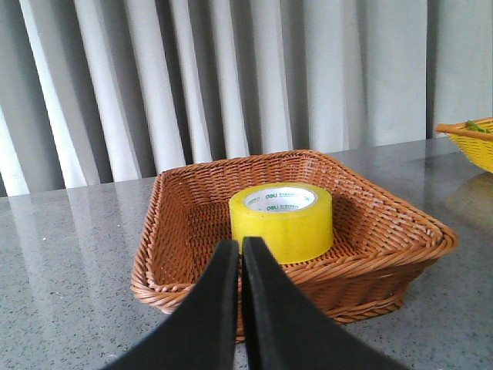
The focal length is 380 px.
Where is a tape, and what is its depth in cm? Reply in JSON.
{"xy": [290, 213], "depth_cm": 36.4}
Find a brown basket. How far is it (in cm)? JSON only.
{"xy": [387, 240], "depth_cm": 34.7}
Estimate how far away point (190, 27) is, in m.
0.709
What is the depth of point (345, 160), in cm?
74.7
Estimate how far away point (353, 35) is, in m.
0.730
